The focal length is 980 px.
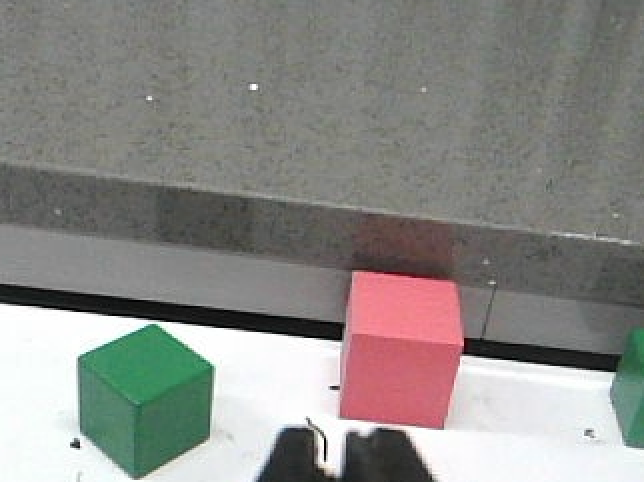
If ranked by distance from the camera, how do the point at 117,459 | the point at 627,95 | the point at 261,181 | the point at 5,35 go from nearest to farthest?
the point at 117,459, the point at 261,181, the point at 5,35, the point at 627,95

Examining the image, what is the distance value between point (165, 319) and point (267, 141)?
126 mm

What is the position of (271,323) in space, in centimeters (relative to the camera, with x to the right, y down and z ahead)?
(-3.1, 5.0, 60.1)

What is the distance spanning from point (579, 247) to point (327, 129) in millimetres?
179

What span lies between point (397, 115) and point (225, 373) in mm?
218

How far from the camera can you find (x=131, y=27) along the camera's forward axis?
2.444 ft

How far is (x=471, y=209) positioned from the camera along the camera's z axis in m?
0.561

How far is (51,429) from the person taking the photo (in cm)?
50.5

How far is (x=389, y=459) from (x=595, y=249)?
0.464 metres

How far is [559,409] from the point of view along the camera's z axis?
1.851ft

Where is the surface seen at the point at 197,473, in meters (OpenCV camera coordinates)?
(-0.063, 0.116, 0.490)

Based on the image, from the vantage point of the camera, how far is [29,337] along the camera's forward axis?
56.8 centimetres

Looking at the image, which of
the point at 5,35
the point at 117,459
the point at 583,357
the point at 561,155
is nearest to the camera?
the point at 117,459

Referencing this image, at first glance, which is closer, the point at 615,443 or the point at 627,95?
the point at 615,443

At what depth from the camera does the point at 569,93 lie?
2.422 ft

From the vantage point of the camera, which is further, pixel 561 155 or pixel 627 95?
pixel 627 95

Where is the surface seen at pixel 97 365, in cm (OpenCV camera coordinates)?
(-10.9, 6.0, 47.7)

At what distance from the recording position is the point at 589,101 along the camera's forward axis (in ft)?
2.386

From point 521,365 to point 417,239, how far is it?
0.111 meters

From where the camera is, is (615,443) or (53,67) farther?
(53,67)

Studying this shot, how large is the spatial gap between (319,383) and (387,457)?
1.478 feet

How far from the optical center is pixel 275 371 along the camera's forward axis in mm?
564

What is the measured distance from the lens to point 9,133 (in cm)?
57.4
